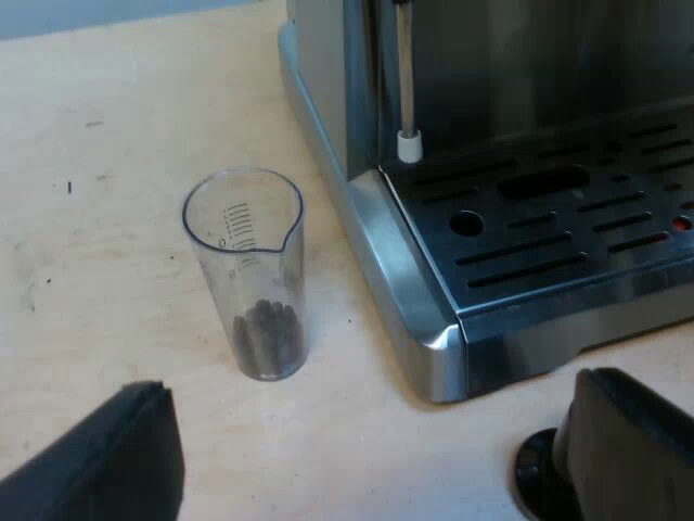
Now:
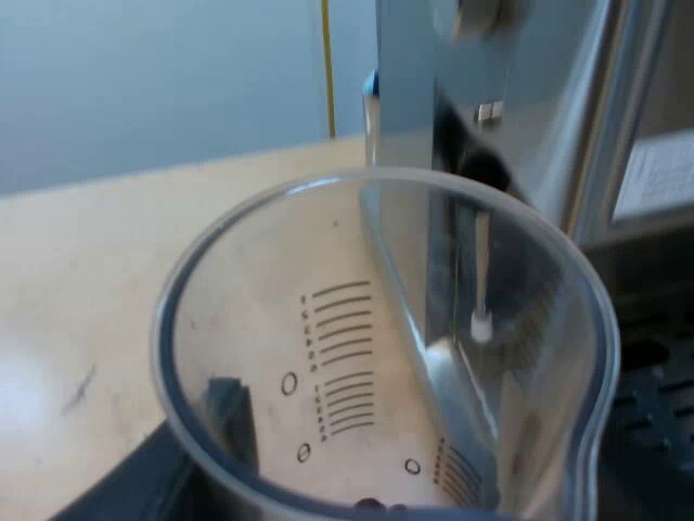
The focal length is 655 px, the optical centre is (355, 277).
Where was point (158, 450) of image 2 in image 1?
on the gripper
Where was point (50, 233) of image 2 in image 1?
out of view
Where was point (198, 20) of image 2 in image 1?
out of view
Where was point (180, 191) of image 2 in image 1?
[86, 51]
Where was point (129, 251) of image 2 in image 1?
[30, 108]
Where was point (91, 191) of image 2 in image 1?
out of view
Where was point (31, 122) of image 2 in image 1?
out of view
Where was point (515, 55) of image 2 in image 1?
out of view
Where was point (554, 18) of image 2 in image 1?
out of view
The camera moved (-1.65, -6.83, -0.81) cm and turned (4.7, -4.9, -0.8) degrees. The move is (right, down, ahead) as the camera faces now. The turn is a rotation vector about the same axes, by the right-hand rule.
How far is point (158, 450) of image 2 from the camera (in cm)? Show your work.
In image 1: it moves with the camera, so can't triangulate
Depth ~ 9.0 cm
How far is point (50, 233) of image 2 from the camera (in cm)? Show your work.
In image 1: out of view, so can't triangulate
Depth ~ 57.2 cm
